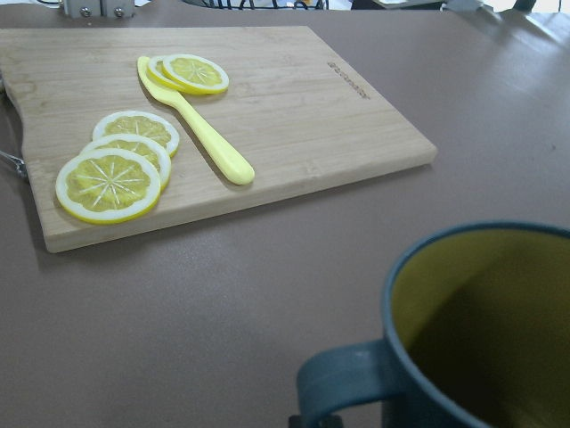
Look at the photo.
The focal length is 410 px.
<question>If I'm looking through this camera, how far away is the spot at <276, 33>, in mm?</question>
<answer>476</answer>
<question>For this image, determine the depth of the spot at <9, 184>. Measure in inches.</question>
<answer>10.4</answer>
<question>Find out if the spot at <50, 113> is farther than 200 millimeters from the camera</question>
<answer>yep</answer>
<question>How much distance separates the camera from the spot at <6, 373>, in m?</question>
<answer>0.191</answer>
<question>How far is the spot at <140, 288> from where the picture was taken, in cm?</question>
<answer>23.7</answer>
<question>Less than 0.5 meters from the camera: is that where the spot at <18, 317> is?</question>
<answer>yep</answer>
